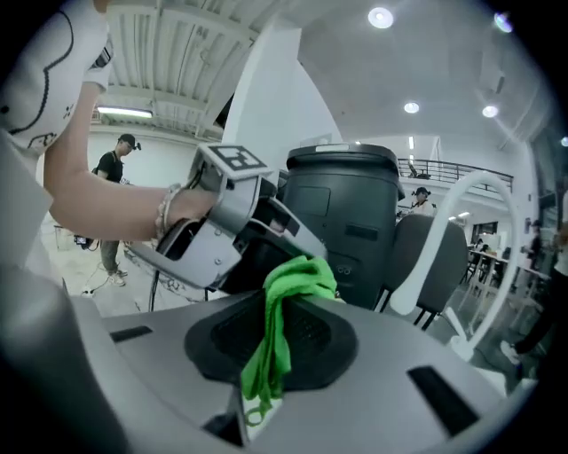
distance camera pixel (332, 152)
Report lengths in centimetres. 44.3 centimetres
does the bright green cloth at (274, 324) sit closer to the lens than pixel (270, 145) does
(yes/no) yes
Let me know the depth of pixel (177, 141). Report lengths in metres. 2.392 metres
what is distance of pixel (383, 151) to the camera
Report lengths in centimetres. 35.1 centimetres
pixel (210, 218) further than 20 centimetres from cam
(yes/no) no
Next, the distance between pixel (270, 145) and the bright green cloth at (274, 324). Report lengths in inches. 24.8 inches
